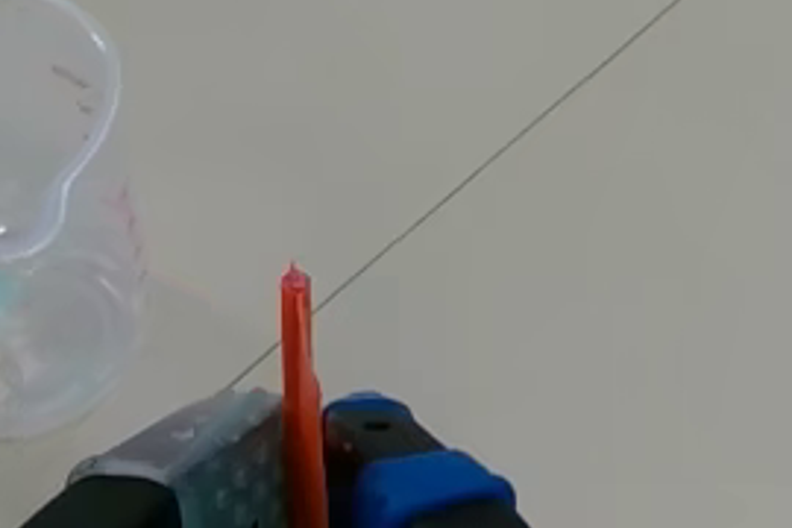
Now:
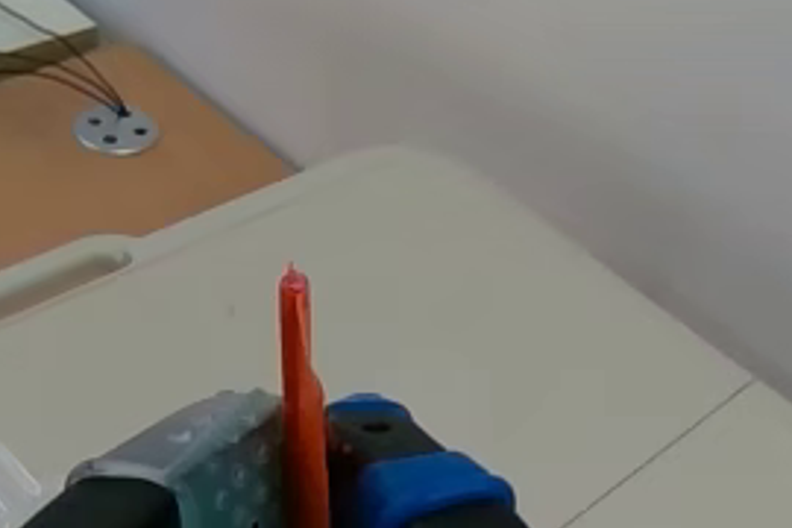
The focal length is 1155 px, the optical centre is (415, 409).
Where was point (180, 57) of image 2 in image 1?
out of view
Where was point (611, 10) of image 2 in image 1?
out of view
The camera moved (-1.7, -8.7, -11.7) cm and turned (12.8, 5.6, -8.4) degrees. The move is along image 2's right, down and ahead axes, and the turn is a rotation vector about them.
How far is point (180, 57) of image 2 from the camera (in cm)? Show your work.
Same point in image 1: out of view, so can't triangulate
Depth ≈ 108.5 cm
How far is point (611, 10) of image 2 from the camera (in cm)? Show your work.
Same point in image 1: out of view, so can't triangulate
Depth ≈ 72.4 cm
